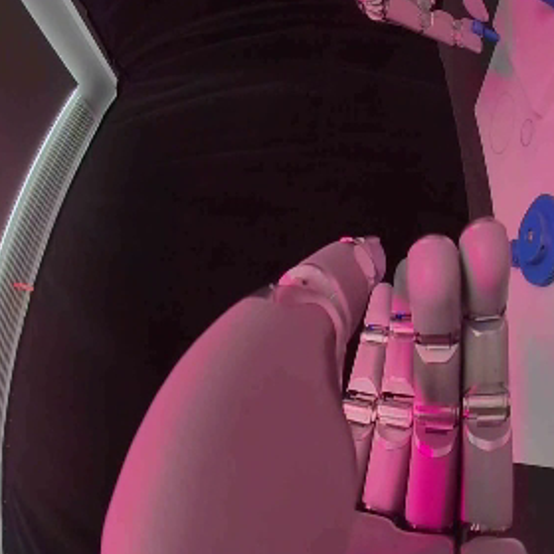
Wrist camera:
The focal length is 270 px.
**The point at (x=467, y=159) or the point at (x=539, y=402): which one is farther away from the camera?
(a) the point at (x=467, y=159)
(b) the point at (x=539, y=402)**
a

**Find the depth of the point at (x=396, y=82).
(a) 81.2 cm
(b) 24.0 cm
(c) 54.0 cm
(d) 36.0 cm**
a

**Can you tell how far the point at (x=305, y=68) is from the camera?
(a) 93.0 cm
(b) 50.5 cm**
a

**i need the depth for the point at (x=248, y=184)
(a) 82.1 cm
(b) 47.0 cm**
a

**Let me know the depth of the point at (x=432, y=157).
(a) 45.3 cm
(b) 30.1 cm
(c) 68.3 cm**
c

